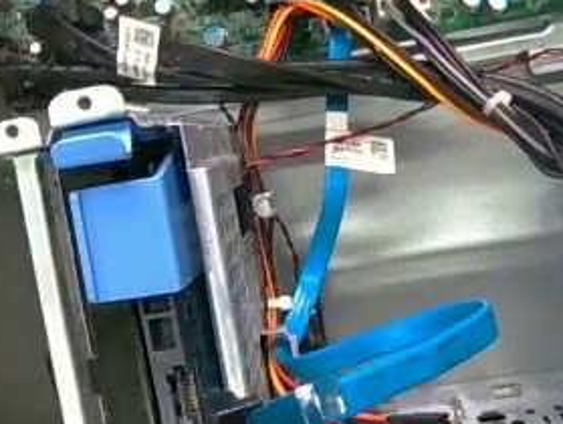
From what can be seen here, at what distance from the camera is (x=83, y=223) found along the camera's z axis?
17.8cm

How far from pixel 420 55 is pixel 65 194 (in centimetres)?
13.3

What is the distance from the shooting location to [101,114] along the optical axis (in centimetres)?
17.5

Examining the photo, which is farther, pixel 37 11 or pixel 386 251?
pixel 386 251

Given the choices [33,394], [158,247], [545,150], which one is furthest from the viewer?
[33,394]

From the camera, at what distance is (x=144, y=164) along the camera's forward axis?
0.617 ft

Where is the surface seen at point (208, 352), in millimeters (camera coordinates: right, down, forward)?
(-18, 34, 193)

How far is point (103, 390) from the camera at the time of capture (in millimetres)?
188

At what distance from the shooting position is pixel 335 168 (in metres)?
0.264

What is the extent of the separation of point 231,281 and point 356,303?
149 millimetres

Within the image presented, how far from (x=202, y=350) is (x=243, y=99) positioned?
97mm

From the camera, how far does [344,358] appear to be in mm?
222

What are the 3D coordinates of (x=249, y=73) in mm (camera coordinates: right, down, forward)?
(-10, -43, 247)

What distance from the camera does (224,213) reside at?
0.205 m

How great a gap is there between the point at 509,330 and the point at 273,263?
12.1 centimetres

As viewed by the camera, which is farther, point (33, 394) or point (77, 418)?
point (33, 394)

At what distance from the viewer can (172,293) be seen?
0.601 feet

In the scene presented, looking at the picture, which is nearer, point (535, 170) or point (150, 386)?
point (150, 386)

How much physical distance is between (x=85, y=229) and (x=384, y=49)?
123mm

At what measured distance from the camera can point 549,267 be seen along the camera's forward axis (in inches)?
12.97

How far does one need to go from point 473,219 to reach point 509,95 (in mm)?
86

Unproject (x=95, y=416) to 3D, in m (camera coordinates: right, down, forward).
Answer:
(-0.044, 0.049, 0.189)

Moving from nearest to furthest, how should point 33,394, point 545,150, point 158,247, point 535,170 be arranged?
point 158,247
point 545,150
point 33,394
point 535,170
